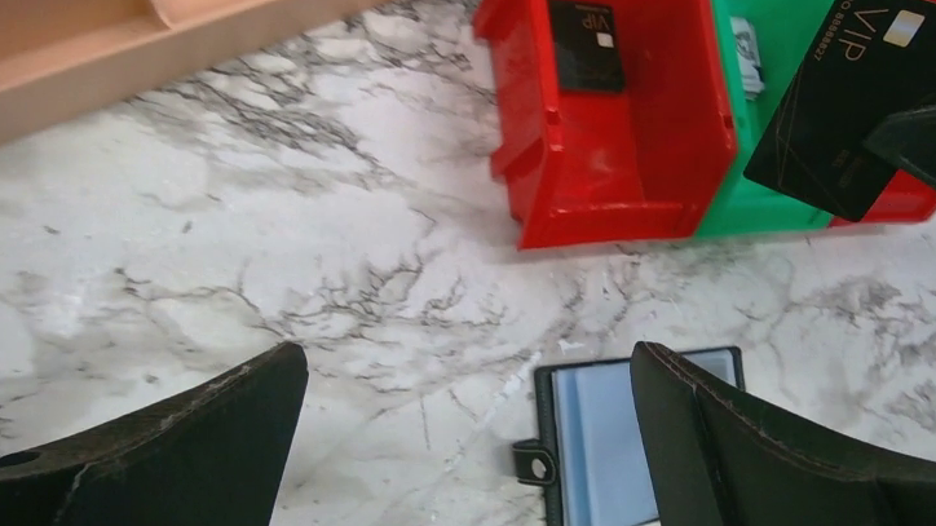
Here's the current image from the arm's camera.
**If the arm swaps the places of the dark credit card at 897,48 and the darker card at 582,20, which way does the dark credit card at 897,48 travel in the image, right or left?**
Left

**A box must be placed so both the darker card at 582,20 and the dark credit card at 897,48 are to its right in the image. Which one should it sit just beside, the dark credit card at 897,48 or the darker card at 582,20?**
The darker card

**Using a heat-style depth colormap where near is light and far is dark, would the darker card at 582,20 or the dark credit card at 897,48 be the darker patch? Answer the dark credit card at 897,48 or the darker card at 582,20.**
The darker card

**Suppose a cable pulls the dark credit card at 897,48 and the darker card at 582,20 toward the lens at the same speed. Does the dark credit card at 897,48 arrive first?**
Yes

